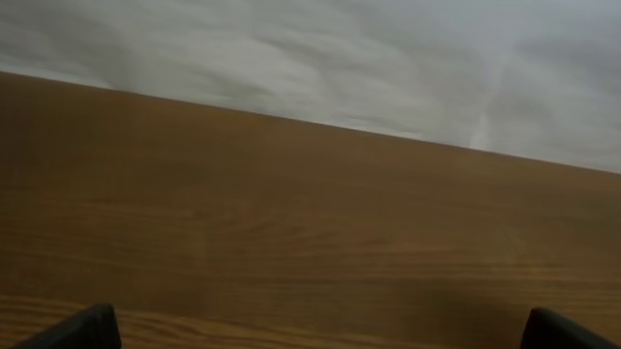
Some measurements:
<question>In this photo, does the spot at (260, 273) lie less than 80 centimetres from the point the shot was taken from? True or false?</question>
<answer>true</answer>
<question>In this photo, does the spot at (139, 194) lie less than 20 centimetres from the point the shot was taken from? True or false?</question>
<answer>false</answer>
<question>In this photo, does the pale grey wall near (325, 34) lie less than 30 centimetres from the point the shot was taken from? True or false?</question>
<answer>false</answer>
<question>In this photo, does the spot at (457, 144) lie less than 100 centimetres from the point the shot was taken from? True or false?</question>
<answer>true</answer>
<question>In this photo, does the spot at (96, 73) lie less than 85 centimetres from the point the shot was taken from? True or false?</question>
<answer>true</answer>
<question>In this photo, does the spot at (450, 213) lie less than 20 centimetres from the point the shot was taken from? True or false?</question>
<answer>false</answer>
